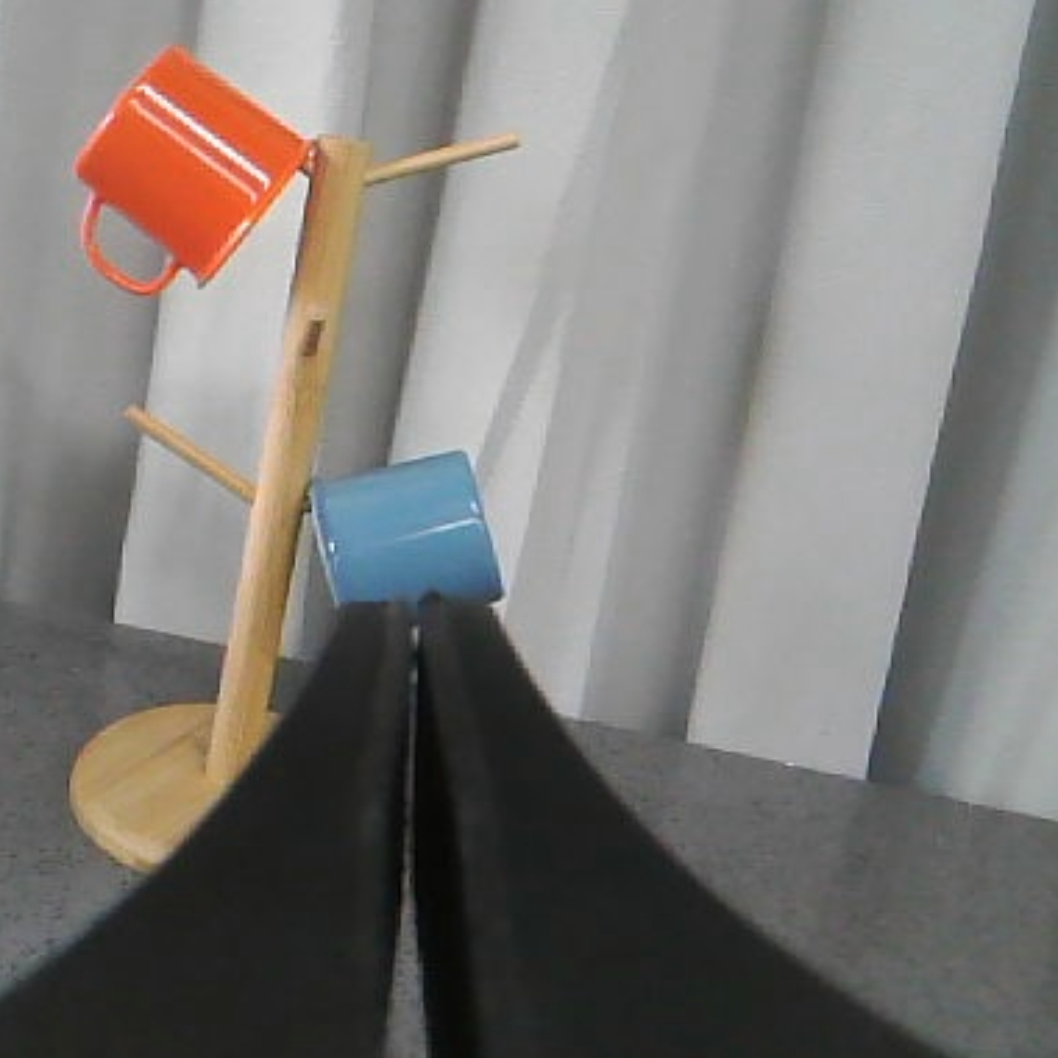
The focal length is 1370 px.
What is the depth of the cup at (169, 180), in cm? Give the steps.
True size ≈ 6.6 cm
Edges: (99, 125), (240, 235)
Apparent size = √((240 − 99)² + (235 − 125)²) = 179 px
Depth = focal length × true size ÷ apparent size = 1370 × 6.6 ÷ 179 = 50.5 cm
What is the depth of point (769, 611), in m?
0.712
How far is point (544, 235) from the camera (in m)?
0.671
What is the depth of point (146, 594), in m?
0.750
